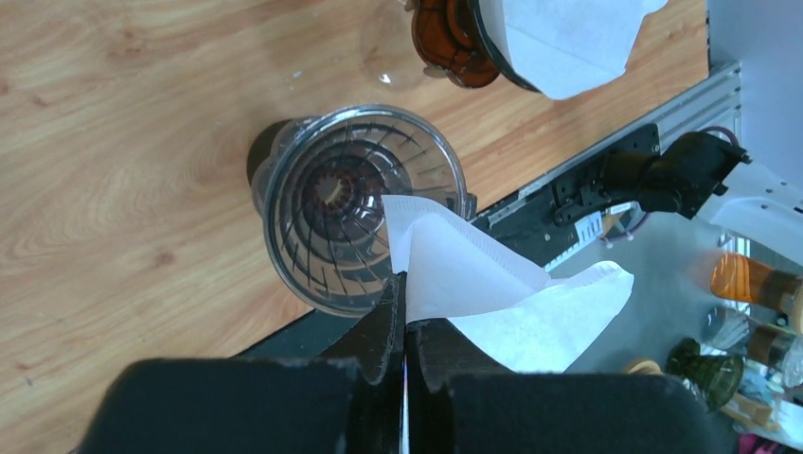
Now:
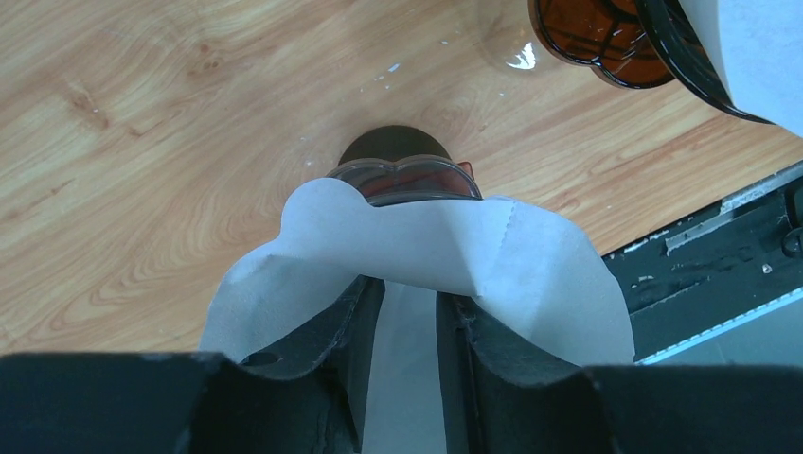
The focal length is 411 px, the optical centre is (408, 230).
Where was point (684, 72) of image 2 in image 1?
[494, 62]
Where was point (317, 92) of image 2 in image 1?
[232, 85]
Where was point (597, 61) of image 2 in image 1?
[449, 70]
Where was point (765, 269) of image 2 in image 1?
[546, 237]
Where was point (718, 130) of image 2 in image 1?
[512, 141]
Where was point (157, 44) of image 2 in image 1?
[78, 24]
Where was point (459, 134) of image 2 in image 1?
hidden
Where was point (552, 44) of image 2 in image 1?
[424, 57]
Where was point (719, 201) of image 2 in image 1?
[517, 191]
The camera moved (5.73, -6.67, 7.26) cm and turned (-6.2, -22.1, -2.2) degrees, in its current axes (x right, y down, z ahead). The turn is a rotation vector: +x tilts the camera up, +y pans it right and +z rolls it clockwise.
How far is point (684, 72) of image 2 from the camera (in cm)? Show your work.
Match in image 1: (494, 62)
Lens distortion: small
Corrected for the turn = (494, 62) rotated by (6.2, 22.1, 2.2) degrees = (706, -24)
Shift in y = -24 - 72 = -96 px
Pixels from centre = -24 - 230 = -254 px
Depth = (focal length * move down - pixels from centre * move ahead) / shift = (411 * (-6.67) - (-254) * 7.26) / (-96) = (-2741.37 - (-1844.04)) / (-96) = -897.33 / (-96) = 9.3 cm
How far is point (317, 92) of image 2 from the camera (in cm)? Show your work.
Match in image 1: (232, 85)
Lens distortion: small
Corrected for the turn = (232, 85) rotated by (6.2, 22.1, 2.2) degrees = (403, 43)
Shift in x = 403 - 317 = 86 px
Pixels from centre = 403 - 408 = -5 px
Depth = (focal length * move right - pixels from centre * move ahead) / shift = (411 * 5.73 - (-5) * 7.26) / 86 = (2355.03 - (-36.3)) / 86 = 2391.33 / 86 = 27.8 cm
